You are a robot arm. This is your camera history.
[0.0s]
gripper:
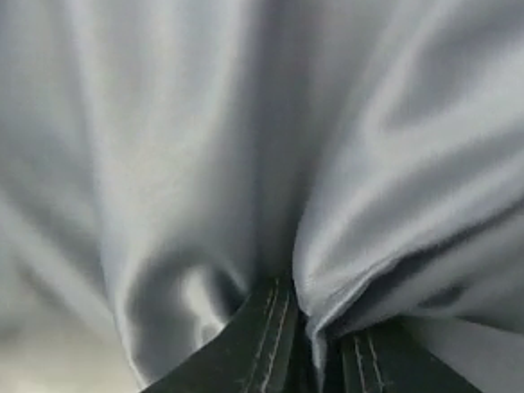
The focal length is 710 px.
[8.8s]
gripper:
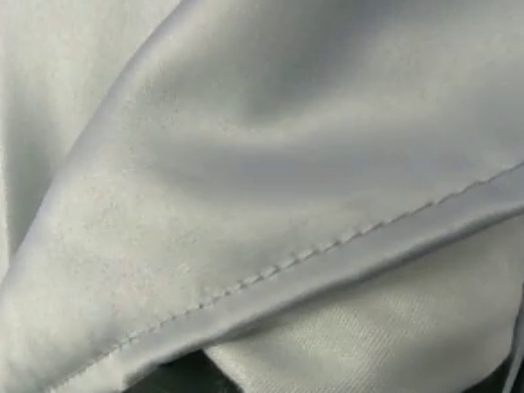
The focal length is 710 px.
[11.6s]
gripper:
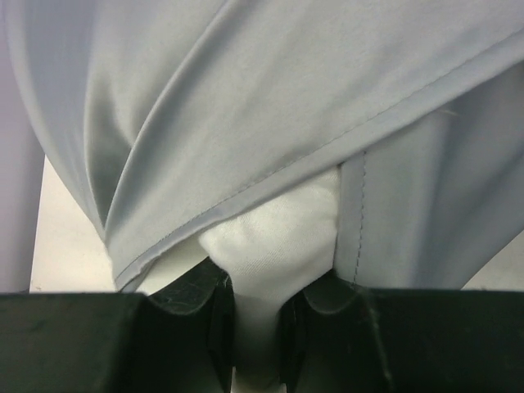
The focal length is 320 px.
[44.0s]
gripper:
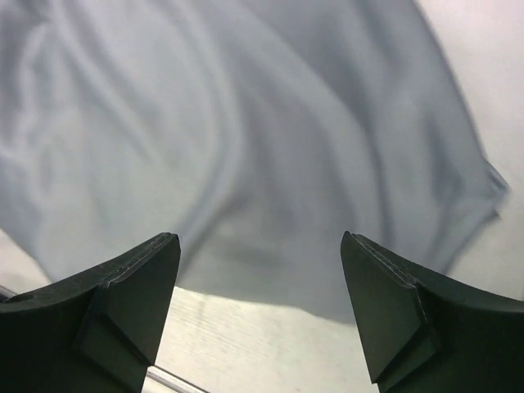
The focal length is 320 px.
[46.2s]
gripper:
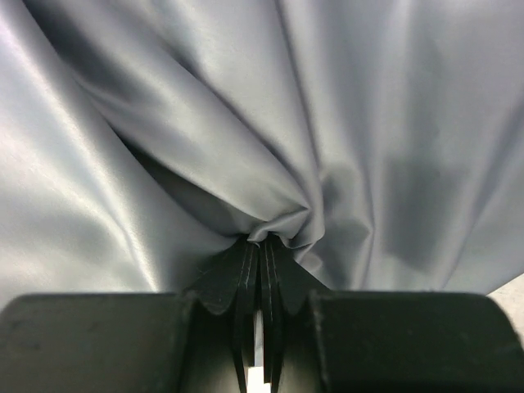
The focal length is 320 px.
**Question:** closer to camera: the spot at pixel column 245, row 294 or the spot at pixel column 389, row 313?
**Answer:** the spot at pixel column 389, row 313

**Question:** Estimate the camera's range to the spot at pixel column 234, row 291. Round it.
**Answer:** 3 inches

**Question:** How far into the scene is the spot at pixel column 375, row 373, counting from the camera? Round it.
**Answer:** 1 inch

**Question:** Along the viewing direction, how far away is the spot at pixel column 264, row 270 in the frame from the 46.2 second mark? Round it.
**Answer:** 4 inches

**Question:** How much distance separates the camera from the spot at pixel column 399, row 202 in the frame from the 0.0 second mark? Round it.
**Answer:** 4 inches

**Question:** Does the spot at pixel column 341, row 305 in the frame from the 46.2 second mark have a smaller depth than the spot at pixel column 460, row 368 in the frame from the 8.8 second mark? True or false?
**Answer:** true

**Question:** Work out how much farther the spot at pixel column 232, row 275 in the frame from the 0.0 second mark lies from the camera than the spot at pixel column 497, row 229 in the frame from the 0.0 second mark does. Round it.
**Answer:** 1 inch

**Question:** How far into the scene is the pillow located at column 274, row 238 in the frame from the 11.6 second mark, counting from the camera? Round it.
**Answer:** 3 inches

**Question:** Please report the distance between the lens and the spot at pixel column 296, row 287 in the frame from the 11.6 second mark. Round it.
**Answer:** 3 inches

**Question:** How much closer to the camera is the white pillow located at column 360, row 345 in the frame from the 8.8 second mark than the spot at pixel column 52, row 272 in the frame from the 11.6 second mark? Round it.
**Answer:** 21 inches

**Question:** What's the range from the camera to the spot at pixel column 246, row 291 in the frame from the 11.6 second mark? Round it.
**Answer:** 3 inches

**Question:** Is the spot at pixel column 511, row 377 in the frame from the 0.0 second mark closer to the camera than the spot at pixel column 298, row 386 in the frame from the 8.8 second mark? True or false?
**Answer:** false

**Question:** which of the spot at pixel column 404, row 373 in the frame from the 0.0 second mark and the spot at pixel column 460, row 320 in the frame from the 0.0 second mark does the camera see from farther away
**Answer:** the spot at pixel column 460, row 320 in the frame from the 0.0 second mark

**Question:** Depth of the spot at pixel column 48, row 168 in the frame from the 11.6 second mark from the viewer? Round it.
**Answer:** 24 inches

